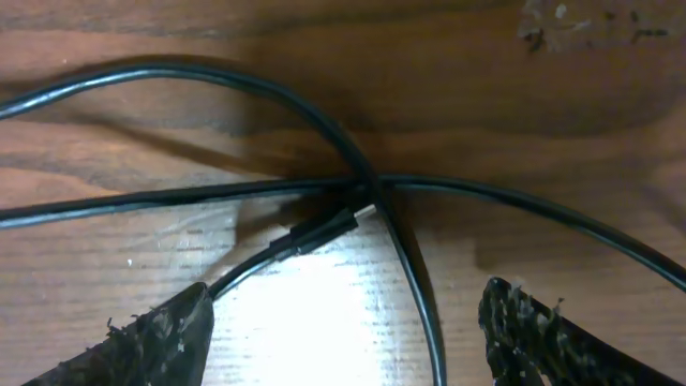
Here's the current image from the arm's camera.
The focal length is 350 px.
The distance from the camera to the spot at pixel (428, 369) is 12 centimeters.
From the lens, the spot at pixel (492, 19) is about 9 centimeters away.
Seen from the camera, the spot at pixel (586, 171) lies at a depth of 10 centimeters.
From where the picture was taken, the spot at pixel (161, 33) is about 9 centimeters away.
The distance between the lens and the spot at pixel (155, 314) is 8 centimeters.
